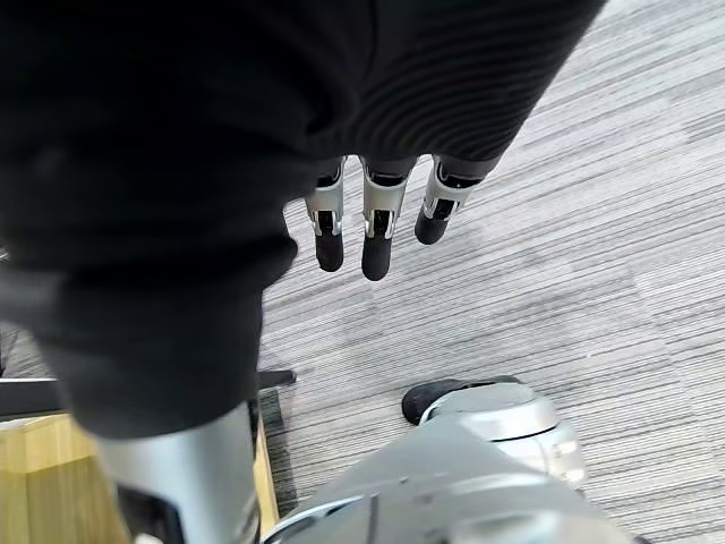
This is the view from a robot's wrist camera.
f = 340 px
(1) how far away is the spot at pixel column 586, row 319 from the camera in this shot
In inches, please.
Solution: Maybe 18.8 in.
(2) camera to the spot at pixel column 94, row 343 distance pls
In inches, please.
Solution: 1.7 in or so.
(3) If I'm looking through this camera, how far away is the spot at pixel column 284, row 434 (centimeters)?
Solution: The spot at pixel column 284, row 434 sits about 59.7 cm away.
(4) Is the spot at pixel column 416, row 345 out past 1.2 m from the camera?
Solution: No.
